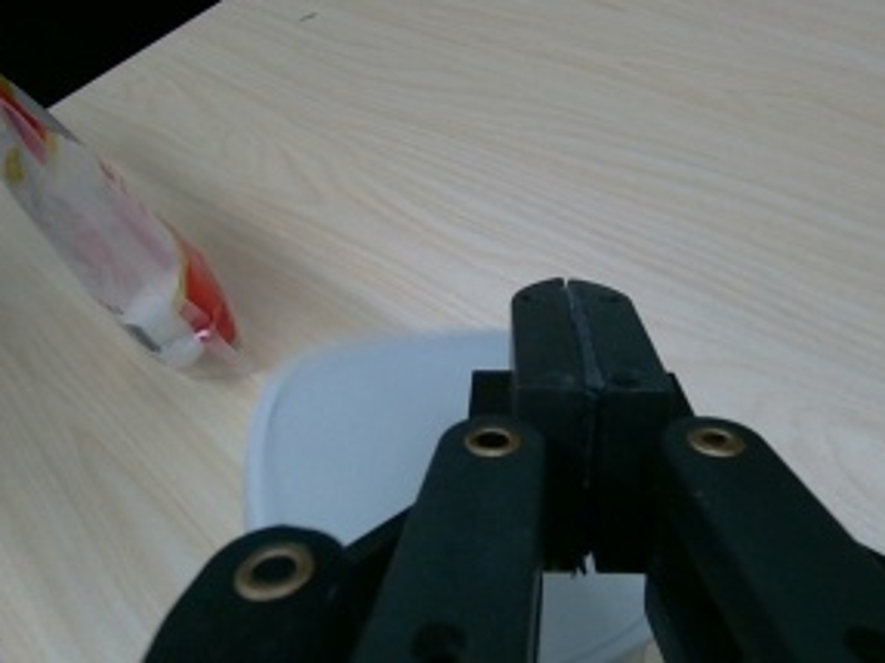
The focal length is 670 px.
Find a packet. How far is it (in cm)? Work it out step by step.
Location: (140, 266)
Opposite edges: (20, 201), (79, 143)
Size in pixels = sqrt((79 - 20)^2 + (201 - 143)^2) = 83 px
True size ≈ 3.0 cm
Depth = focal length * true size / size in pixels = 670 * 3.0 / 83 = 24.2 cm
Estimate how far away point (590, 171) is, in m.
0.368
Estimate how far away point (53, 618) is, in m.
0.261
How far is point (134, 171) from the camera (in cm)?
44.5
